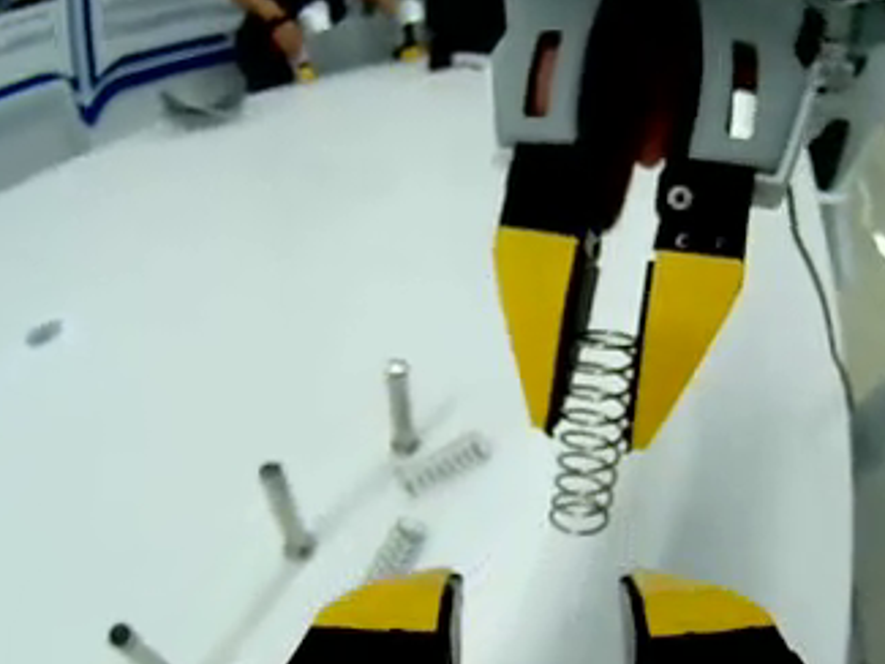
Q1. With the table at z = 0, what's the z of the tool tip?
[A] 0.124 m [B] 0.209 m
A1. [A] 0.124 m

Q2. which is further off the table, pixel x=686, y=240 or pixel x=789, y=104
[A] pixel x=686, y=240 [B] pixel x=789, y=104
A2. [B] pixel x=789, y=104

